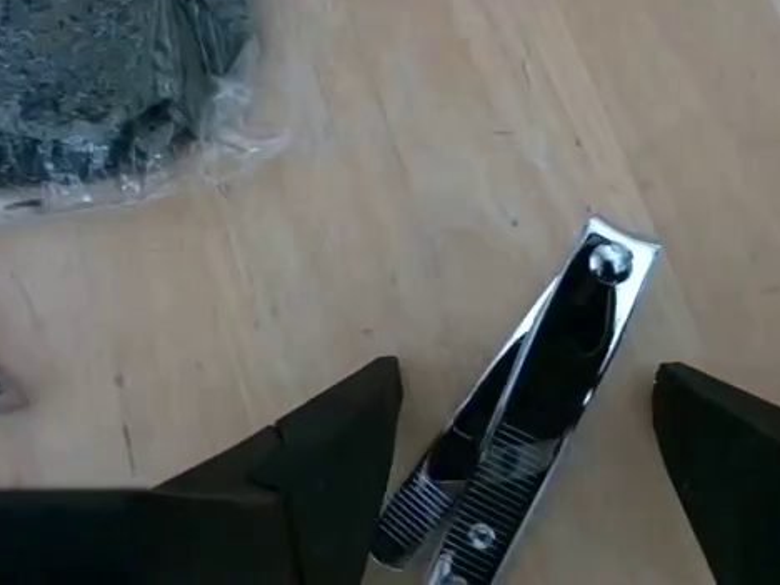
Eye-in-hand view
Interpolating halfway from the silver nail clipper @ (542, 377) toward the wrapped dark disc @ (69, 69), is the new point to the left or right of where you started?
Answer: Left
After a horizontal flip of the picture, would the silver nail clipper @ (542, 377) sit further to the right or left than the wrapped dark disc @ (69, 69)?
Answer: Left
